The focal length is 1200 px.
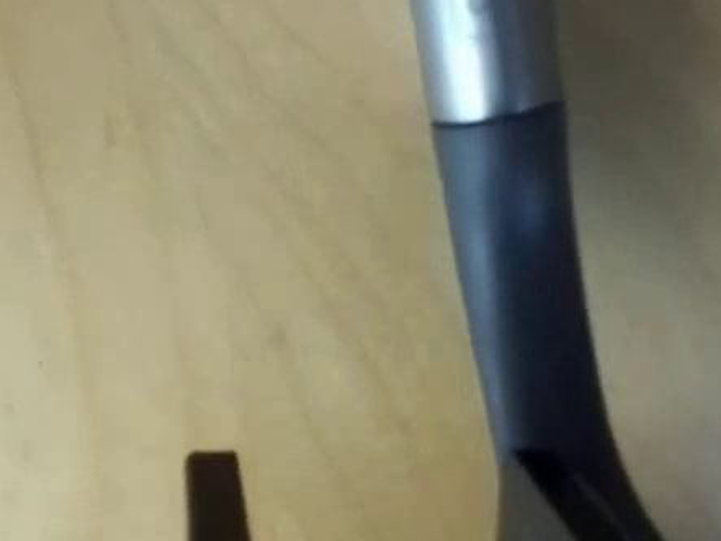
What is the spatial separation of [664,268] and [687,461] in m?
0.034

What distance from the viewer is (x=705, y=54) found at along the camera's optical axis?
19.3 cm

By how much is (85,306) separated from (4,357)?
1.7 cm

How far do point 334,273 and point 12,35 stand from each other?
64 mm

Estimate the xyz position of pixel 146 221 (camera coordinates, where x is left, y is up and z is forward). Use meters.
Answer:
(0.035, 0.008, 0.194)

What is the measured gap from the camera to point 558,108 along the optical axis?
16.4cm

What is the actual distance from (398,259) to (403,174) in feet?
0.045

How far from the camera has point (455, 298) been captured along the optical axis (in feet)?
0.658

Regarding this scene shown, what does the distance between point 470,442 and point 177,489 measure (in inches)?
2.01

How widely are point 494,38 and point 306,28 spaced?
0.040 metres

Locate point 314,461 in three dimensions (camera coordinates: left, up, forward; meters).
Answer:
(0.008, -0.033, 0.207)

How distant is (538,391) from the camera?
16.5 centimetres

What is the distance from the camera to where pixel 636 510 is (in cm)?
17.4

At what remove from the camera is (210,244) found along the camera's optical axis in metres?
0.196

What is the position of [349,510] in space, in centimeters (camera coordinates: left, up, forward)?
(0.2, -4.2, 21.0)

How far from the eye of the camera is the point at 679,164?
197 mm

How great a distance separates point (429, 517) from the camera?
211mm

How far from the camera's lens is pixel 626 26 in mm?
191
